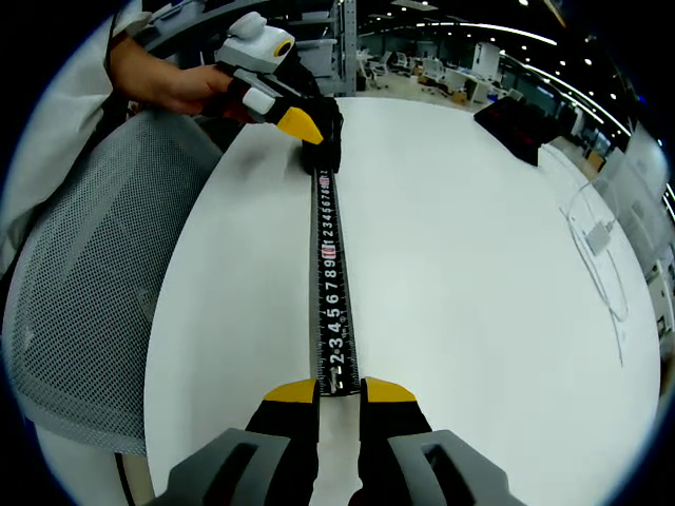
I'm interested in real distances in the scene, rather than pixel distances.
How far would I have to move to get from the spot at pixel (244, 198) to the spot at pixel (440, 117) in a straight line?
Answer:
0.429 metres
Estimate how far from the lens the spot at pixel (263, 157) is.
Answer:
0.261 metres
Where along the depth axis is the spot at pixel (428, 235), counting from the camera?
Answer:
0.189 metres
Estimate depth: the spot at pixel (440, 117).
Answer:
0.365 metres
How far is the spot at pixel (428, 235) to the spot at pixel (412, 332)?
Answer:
0.091 metres
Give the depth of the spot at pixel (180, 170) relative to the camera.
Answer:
0.233 metres
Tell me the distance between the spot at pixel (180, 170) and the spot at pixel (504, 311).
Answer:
0.412 metres
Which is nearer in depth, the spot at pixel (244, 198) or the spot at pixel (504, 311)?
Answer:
The spot at pixel (504, 311)
